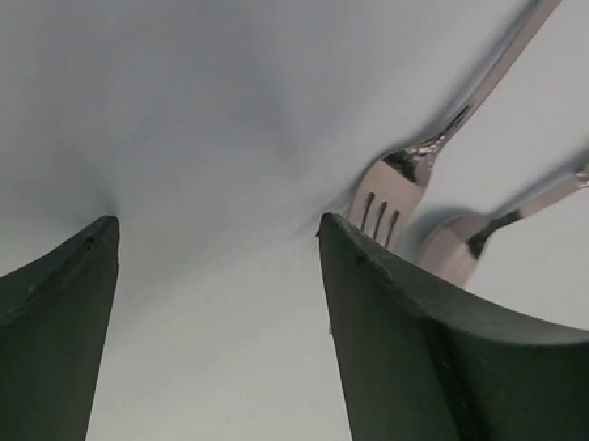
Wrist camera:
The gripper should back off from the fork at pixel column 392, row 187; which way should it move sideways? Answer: Left
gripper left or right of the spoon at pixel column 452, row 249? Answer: Left
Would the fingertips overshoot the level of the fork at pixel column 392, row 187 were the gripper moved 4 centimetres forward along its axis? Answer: Yes
